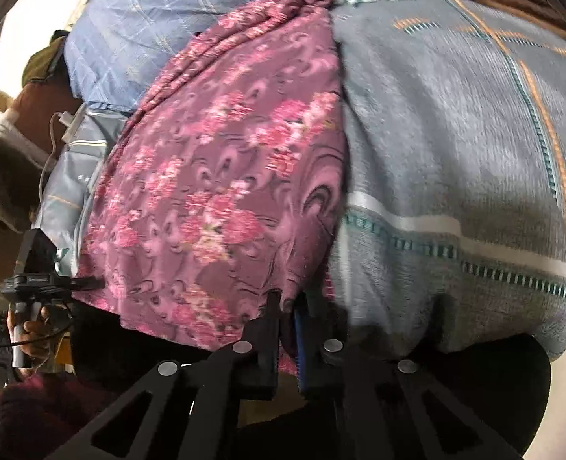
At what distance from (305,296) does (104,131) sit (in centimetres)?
72.8

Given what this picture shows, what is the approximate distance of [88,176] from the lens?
458 mm

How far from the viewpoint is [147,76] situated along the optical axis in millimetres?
457

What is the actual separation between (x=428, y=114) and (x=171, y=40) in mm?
567

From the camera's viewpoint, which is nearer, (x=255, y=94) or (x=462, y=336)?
(x=462, y=336)

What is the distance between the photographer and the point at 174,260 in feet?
0.519

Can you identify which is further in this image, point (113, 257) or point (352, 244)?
point (113, 257)

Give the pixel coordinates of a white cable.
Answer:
[52, 138]

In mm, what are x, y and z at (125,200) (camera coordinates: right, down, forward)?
(-185, -35, 240)

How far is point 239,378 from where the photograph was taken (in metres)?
0.066

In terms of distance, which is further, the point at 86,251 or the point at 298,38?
the point at 86,251

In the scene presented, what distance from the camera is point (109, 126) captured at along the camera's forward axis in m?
0.516

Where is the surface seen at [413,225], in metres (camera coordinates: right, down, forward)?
(0.049, -0.002, 0.081)

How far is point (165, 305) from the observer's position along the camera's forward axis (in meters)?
0.156

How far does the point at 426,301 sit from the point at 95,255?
357 millimetres

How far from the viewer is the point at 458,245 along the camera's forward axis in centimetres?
7.0

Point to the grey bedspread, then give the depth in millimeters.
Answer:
[455, 143], 77 millimeters

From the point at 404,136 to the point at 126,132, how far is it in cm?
47.3

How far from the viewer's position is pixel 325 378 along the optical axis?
0.209ft

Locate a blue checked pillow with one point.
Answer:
(207, 17)
